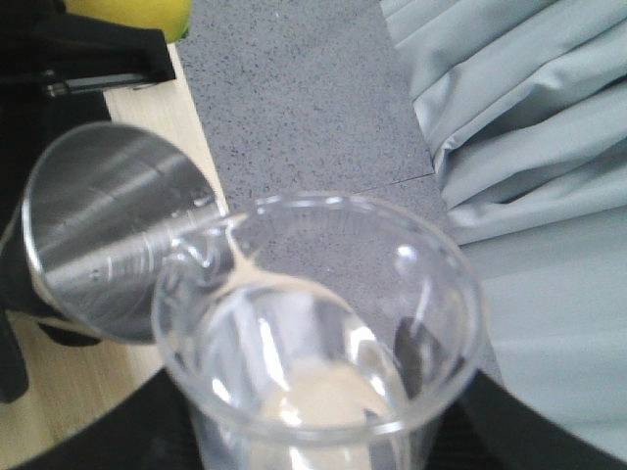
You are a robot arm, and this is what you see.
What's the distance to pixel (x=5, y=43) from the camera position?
11.9cm
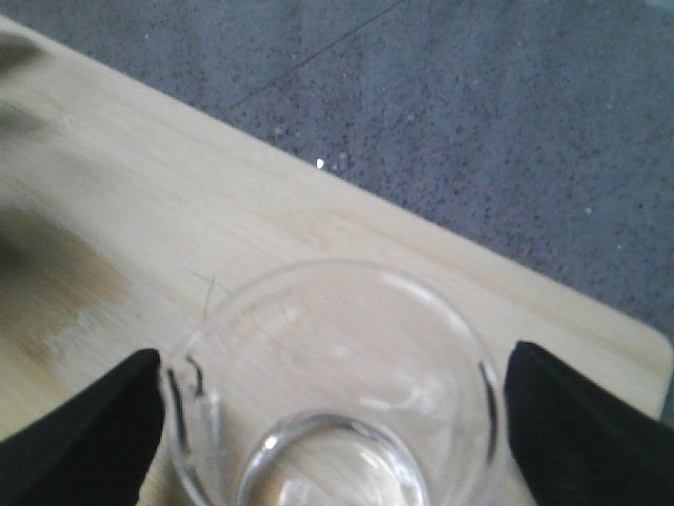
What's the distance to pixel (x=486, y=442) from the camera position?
13.4cm
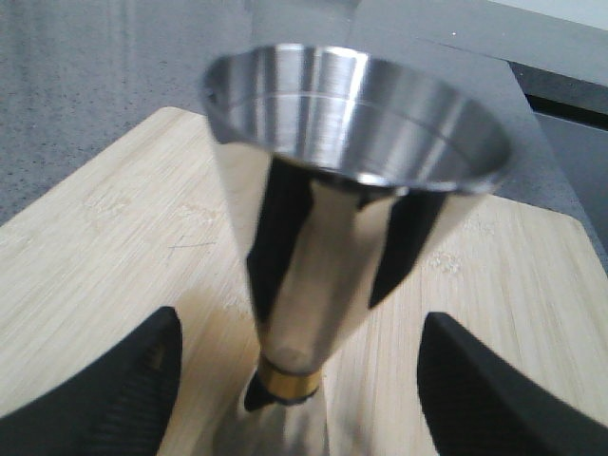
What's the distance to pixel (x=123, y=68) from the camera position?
39.2cm
